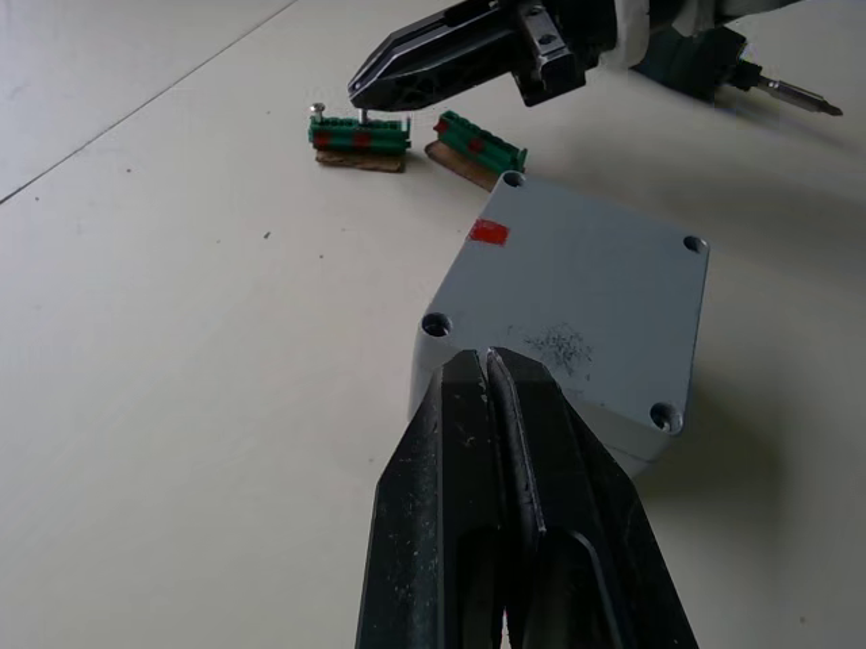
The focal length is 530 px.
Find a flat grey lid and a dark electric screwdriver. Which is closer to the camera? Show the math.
Flat grey lid: pixel (583, 306), depth: about 15.5 cm
Dark electric screwdriver: pixel (705, 65), depth: about 31.5 cm
Depths: 15.5 < 31.5
Answer: flat grey lid
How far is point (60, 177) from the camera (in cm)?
23.9
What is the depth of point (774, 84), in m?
0.324
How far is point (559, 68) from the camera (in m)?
0.199
